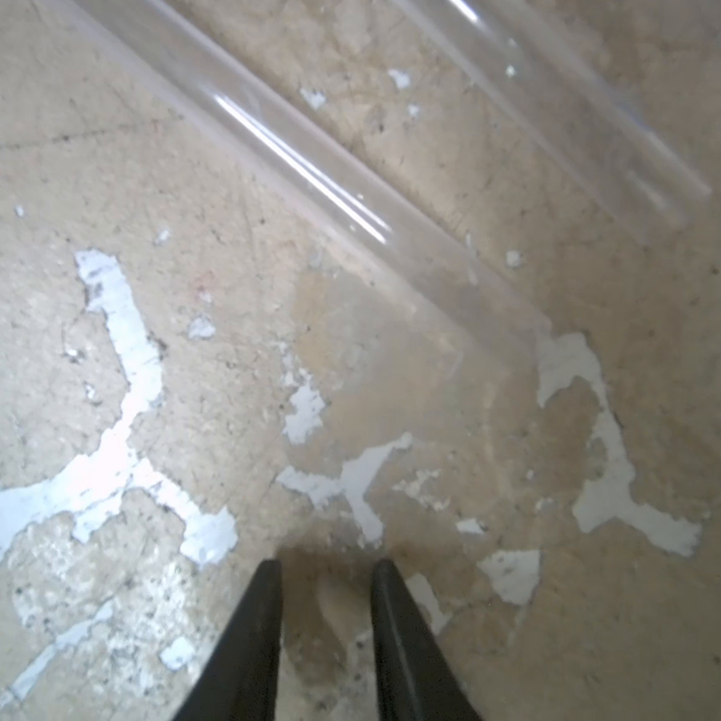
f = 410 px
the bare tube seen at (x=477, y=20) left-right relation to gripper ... right
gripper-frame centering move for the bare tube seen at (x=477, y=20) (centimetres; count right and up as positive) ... [3, 11]
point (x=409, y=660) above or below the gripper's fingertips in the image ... below
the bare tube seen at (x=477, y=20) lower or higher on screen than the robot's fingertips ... higher
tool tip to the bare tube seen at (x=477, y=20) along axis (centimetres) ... 5
